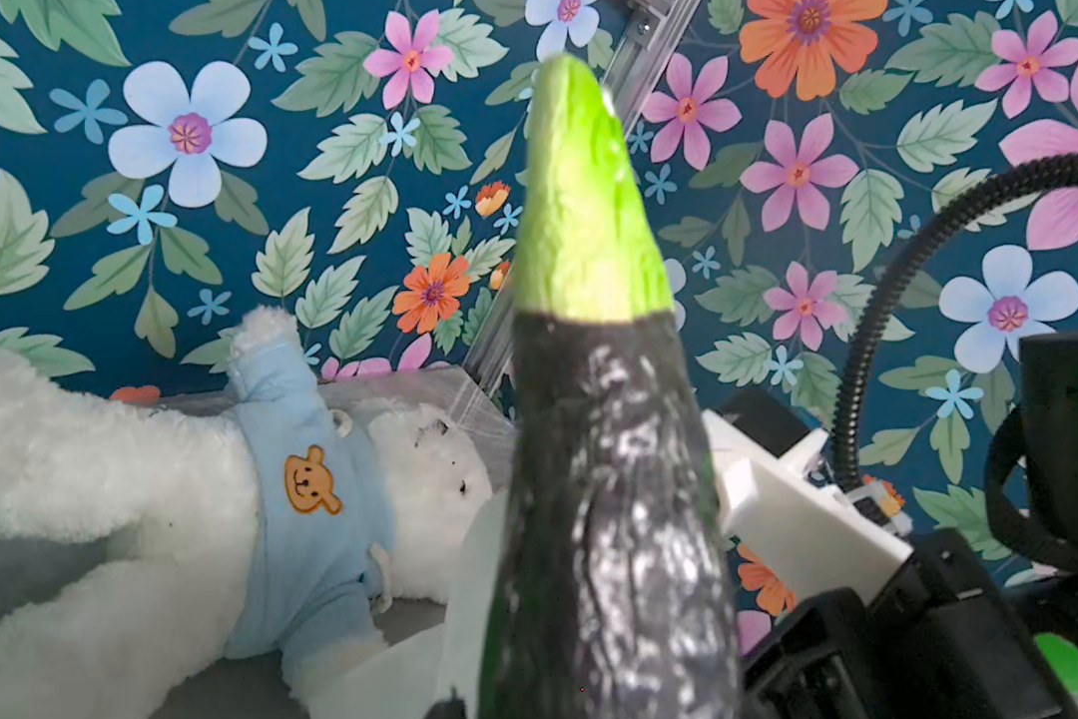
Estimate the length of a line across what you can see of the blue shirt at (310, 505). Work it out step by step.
Actual size ≈ 14.8 cm
Edge pixels: (308, 656), (312, 373)
Apparent size = √((312 − 308)² + (656 − 373)²) = 283 px
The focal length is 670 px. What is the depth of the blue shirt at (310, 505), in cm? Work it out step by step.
Distance from the camera = focal length × actual size / apparent size = 670 × 14.8 / 283 = 35.0 cm
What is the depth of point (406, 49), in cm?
46.4
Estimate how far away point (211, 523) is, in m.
0.325
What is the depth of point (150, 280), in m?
0.434
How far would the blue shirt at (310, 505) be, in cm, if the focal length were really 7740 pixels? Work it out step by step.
Distance from the camera = focal length × actual size / apparent size = 7740 × 14.8 / 283 = 404.8 cm
